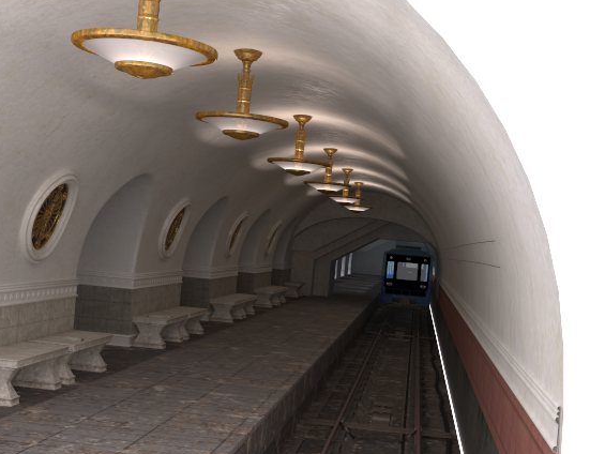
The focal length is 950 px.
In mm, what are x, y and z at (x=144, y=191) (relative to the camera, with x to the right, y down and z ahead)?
(-2567, -579, 15466)

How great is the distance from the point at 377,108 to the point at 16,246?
4.57 meters

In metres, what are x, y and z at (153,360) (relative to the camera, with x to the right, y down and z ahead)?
(-2.29, 2.06, 14.62)

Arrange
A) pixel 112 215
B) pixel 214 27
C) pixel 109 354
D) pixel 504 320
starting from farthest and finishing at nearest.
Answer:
pixel 112 215 > pixel 109 354 > pixel 214 27 > pixel 504 320

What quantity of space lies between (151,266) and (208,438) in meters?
8.03

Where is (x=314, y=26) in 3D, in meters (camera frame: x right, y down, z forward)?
(0.10, -1.72, 8.20)

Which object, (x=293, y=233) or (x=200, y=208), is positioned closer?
(x=200, y=208)

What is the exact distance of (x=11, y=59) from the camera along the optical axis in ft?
27.6

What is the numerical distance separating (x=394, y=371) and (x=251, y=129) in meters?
15.7

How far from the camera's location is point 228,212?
2182 cm

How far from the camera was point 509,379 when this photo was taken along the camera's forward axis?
26.0ft

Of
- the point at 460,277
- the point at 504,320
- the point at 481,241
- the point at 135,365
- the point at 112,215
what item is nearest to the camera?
the point at 504,320

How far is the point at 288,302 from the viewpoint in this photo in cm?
3107

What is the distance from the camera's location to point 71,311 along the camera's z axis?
43.5ft

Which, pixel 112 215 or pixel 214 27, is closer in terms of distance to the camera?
pixel 214 27

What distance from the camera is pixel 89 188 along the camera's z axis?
1275 centimetres

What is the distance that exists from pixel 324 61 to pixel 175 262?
9.56 m

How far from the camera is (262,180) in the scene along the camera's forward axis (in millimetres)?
22127

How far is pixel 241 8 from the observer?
8.34 meters

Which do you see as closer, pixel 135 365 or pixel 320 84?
pixel 320 84

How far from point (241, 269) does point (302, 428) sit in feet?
42.3

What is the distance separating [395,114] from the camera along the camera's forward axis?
1072cm

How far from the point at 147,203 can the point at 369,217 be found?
19.1 m
